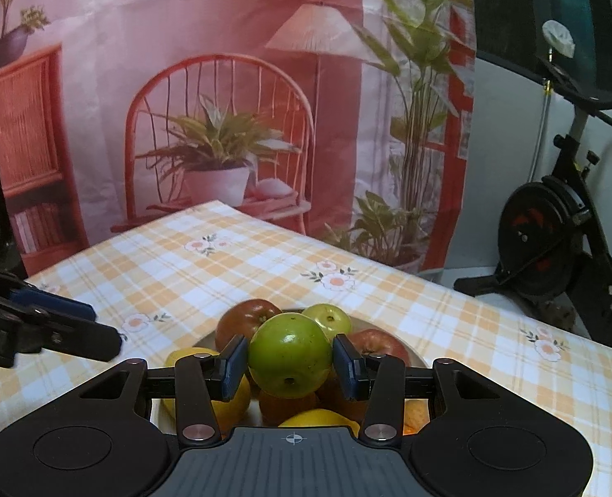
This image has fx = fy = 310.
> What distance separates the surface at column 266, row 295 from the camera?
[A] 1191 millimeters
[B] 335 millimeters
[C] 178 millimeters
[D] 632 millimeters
[B]
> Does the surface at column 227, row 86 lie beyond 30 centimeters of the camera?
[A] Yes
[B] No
[A]
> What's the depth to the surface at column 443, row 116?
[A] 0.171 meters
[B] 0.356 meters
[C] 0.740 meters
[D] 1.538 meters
[C]
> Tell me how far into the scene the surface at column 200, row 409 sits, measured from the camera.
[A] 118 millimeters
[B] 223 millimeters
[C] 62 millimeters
[C]
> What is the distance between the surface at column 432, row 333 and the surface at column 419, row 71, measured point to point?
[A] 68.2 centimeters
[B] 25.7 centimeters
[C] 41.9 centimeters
[A]
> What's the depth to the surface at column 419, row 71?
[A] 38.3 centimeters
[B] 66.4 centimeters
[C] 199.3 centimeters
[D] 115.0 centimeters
[B]
